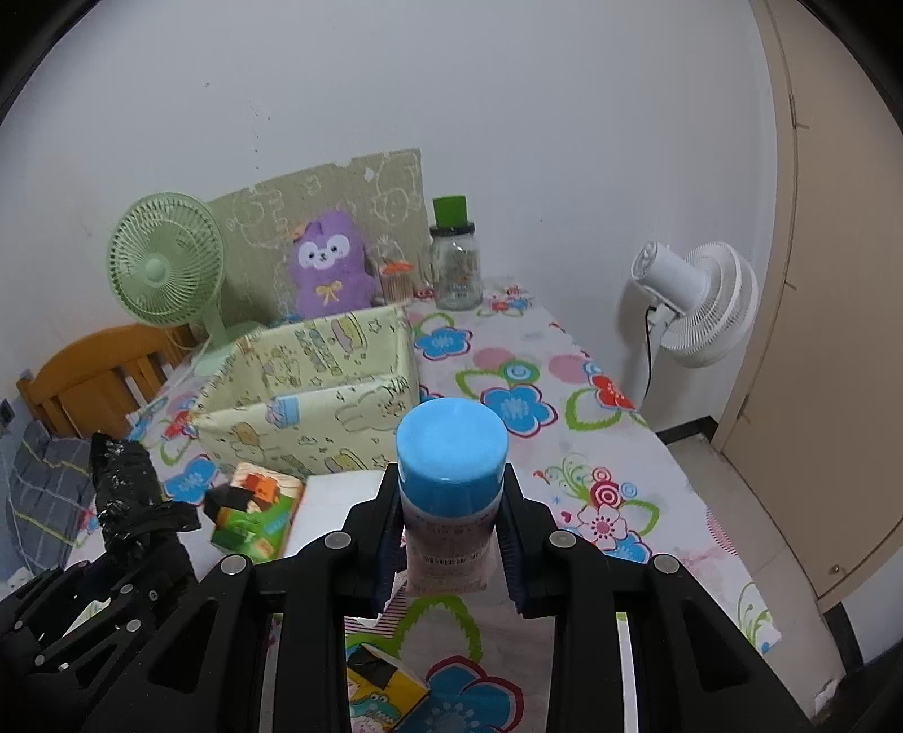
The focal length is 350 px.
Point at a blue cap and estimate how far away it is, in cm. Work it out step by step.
Pixel: (450, 441)
Endpoints: (452, 397), (452, 517)
Apparent size = 517 - 397 = 120 px
Actual size ~ 3.0 cm
Depth = focal length * actual size / apparent size = 350 * 3.0 / 120 = 8.8 cm
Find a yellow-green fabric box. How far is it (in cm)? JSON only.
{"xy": [305, 398], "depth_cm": 24.0}
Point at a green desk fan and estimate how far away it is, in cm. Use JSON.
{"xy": [164, 253], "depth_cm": 34.0}
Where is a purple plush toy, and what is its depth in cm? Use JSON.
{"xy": [327, 270], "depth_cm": 51.8}
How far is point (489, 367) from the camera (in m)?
0.423
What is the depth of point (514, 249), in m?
0.664
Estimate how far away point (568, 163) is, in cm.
56.8
